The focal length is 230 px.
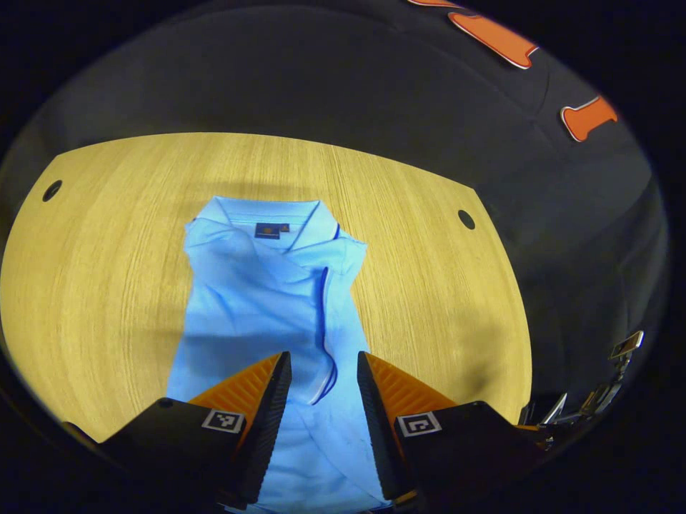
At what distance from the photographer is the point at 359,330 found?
0.241 metres

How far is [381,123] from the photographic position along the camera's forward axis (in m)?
0.351

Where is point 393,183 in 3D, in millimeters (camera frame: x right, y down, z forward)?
(95, -155, 402)

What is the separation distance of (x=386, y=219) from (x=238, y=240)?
21.9cm

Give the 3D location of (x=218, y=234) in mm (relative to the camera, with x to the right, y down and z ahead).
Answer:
(-140, -30, 230)

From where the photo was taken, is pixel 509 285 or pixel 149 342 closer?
pixel 149 342

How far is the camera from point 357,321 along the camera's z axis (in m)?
0.246

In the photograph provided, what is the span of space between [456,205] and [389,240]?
254 mm

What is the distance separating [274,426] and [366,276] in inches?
8.71

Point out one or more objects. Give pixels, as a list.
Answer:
- light wood-grain table (98, 235)

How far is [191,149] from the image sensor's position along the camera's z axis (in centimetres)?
29.0

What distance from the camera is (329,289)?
0.789ft

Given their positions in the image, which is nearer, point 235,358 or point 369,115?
point 235,358

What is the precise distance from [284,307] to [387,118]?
0.388 metres

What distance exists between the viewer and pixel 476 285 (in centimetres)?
35.8

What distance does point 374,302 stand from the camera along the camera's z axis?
268 millimetres

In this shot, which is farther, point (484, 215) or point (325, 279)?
point (484, 215)

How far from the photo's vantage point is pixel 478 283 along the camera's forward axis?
0.362m
